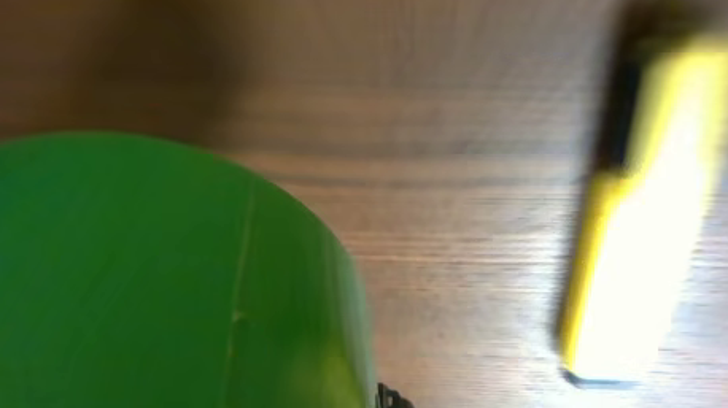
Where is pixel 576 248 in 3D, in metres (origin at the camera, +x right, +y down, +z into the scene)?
(0.069, 0.015, 0.168)

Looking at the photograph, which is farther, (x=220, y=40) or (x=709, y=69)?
(x=220, y=40)

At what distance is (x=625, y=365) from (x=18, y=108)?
213 mm

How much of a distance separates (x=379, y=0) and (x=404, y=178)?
2.03 inches

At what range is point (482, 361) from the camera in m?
0.196

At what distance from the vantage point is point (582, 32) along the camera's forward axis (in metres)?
0.136

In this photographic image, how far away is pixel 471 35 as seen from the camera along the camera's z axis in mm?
138

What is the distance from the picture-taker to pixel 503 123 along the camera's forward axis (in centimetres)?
14.9

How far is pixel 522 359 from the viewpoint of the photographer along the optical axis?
194 millimetres

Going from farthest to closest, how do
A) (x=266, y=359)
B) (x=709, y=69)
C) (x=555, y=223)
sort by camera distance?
(x=555, y=223) > (x=709, y=69) > (x=266, y=359)

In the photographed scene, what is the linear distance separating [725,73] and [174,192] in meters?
0.127

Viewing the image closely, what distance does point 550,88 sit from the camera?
0.143m

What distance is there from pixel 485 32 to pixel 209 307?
108 mm

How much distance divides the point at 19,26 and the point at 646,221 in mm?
184

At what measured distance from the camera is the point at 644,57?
0.434ft

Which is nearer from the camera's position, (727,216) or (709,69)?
(709,69)

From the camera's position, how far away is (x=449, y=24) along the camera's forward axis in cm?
13.7

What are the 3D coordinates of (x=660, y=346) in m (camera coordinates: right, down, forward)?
(0.109, 0.053, 0.186)

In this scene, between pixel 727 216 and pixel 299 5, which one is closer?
pixel 299 5

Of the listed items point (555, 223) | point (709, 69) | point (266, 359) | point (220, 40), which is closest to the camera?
point (266, 359)

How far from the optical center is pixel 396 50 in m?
0.141

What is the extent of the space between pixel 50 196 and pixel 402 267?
125mm

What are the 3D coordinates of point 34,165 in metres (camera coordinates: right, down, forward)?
(-0.045, -0.005, 0.070)
